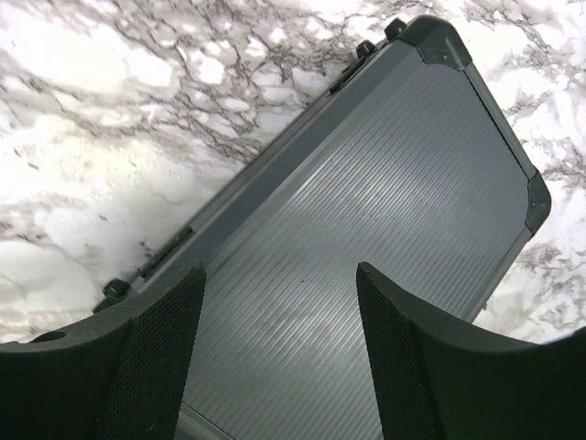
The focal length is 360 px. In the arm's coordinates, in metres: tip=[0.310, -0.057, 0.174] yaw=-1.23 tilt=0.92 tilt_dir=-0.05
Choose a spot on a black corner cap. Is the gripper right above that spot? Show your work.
Black corner cap: pixel (436, 38)
Where the gripper would land: (236, 253)
Offset right in the image ~ 0.143 m
Offset up in the image ~ 0.144 m
Image right, in the arm's axes = (cos(yaw), sin(yaw)) = (cos(-1.23), sin(-1.23)) = (0.334, -0.942)
Image up, in the arm's axes = (-sin(yaw), cos(yaw)) = (0.942, 0.334)
Move = offset right * image right + offset up * image up = 0.143 * (0.334, -0.942) + 0.144 * (0.942, 0.334) = (0.183, -0.087) m
Goal = tip + move = (0.310, -0.057) + (0.183, -0.087) = (0.493, -0.144) m
Length of the move = sqrt(0.183**2 + (-0.087)**2) = 0.203 m
Lined up (within 0.02 m)? 0.203 >= 0.02, so no
